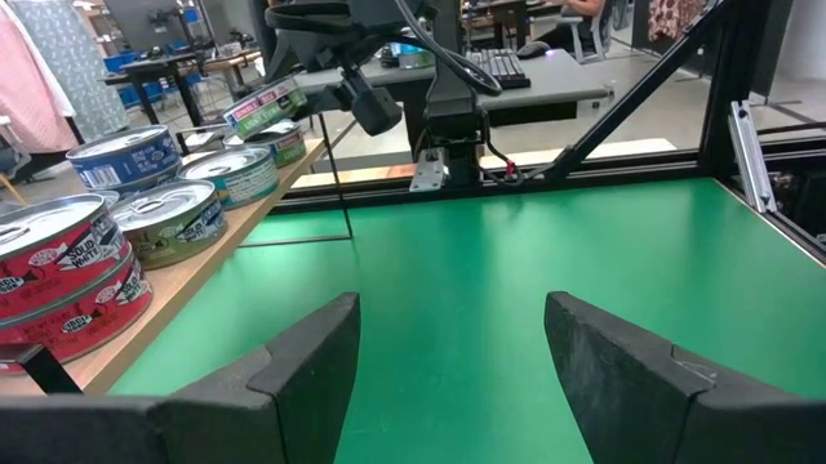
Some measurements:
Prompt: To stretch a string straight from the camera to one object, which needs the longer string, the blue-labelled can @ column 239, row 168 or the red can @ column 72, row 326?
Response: the blue-labelled can

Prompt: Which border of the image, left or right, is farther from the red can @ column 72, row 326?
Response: right

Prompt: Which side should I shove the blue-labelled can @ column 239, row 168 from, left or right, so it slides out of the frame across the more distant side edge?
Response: left

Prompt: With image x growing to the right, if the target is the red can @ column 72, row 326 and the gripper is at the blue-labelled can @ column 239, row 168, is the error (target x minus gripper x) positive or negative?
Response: negative

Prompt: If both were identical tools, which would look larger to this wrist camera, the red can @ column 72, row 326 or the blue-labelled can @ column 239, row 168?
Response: the red can

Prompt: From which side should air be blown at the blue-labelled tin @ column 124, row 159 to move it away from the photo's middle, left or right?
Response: right

